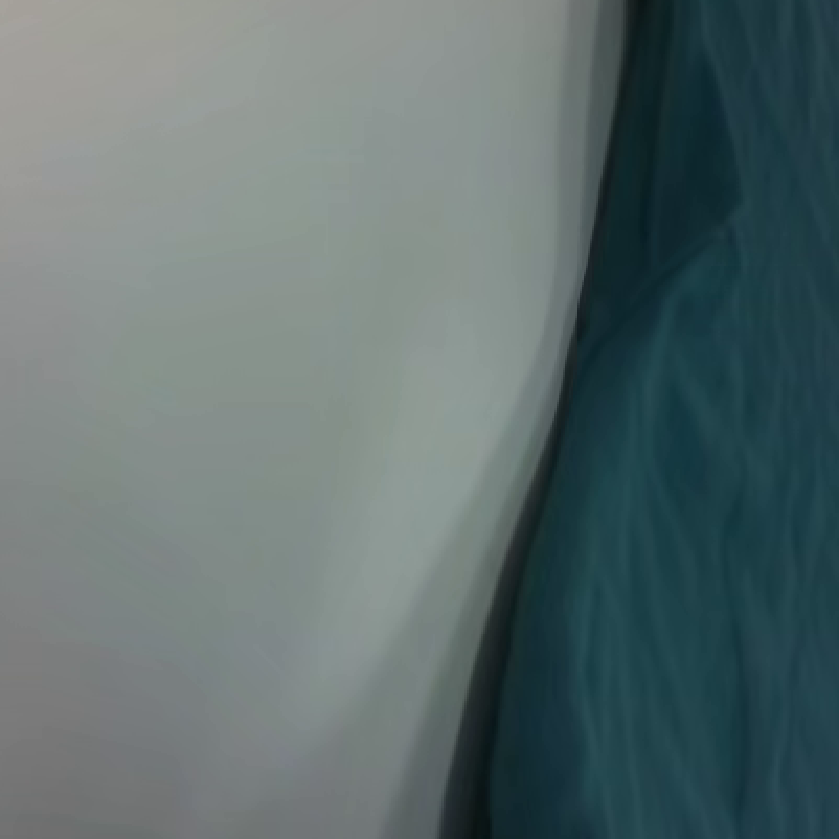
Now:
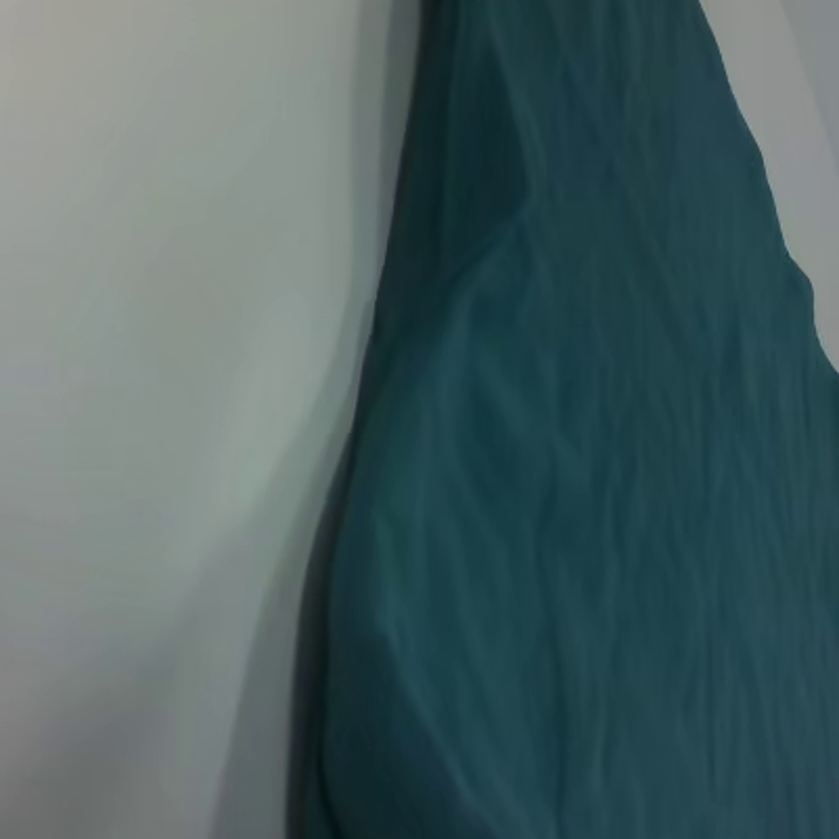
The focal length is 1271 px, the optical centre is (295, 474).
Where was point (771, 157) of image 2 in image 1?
out of view
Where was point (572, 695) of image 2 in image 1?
[754, 704]
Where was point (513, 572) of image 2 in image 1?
[702, 576]
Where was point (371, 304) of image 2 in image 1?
[575, 303]
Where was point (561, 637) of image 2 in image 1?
[745, 645]
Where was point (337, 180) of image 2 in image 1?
[548, 180]
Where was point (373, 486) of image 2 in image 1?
[580, 481]
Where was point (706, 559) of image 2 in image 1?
out of view
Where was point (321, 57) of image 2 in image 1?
[536, 59]
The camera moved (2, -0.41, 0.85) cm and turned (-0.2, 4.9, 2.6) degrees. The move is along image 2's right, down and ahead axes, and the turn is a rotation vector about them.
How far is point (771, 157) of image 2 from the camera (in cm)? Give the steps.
Same point in image 1: out of view, so can't triangulate
Estimated depth ≈ 81.5 cm
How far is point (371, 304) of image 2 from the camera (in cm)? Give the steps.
Same point in image 1: (575, 303)
Lens distortion: small
With the camera's turn undone = (575, 303) rotated by (0.2, -4.9, -2.6) degrees = (455, 291)
Disparity in x = 455 - 371 = 84 px
Pixels from centre = 455 - 295 = 160 px
Depth = (focal length * move right - pixels from centre * move ahead) / disparity = (1271 * 2 - 160 * 0.85) / 84 = (2542 - 136) / 84 = 2406 / 84 = 28.6 cm
